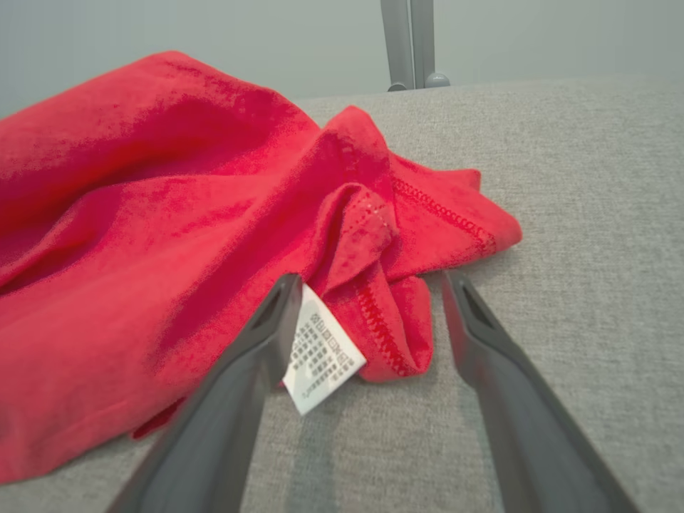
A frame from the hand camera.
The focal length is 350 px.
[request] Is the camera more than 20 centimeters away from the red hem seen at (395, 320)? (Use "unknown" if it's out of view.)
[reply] No
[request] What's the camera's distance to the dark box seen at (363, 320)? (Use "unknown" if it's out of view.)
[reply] unknown
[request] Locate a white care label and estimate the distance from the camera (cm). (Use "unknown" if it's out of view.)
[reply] (320, 353), 11.0 centimeters
